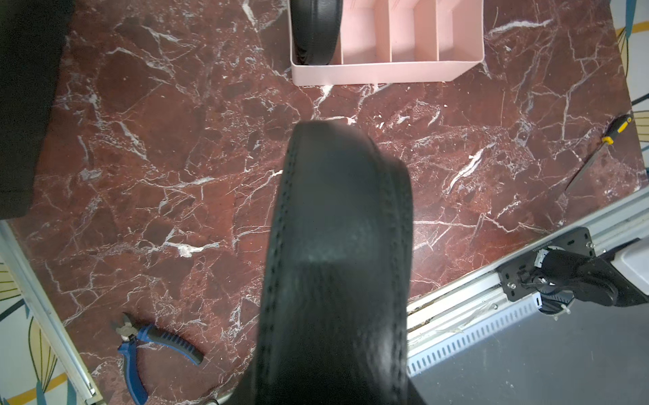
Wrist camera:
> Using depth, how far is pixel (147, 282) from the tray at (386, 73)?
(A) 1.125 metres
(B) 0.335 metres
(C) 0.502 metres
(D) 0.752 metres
C
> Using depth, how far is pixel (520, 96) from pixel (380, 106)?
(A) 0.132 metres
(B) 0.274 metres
B
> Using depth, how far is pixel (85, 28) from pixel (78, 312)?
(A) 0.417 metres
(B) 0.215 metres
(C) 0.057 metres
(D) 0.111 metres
A
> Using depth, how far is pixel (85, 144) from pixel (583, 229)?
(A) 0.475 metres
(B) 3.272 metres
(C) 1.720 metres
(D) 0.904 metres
D
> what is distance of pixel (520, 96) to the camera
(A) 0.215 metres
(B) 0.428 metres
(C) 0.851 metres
B
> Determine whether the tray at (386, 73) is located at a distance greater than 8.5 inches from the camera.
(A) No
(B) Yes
B
